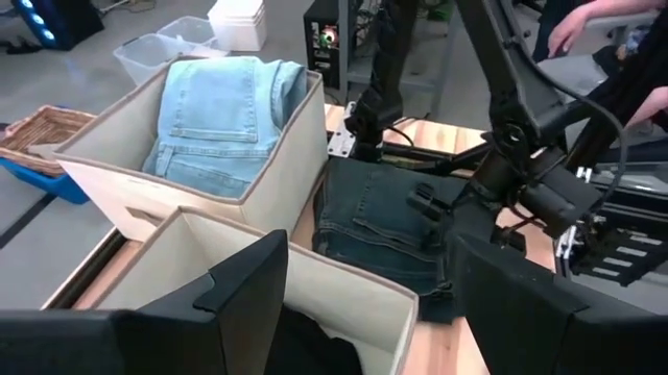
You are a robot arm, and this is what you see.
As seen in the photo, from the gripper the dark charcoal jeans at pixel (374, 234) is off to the right.
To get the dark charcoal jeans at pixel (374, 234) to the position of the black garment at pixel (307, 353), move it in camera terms 9.7 cm to the left, 14.7 cm down and 8.5 cm back.
